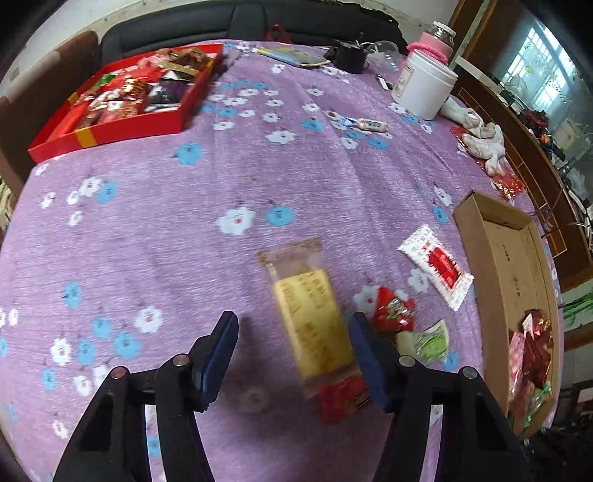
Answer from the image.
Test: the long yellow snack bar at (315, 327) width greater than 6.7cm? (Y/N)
N
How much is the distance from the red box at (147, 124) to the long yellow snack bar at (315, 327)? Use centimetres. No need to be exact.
The distance is about 24cm.
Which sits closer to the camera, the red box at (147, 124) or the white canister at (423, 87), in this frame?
That would be the red box.
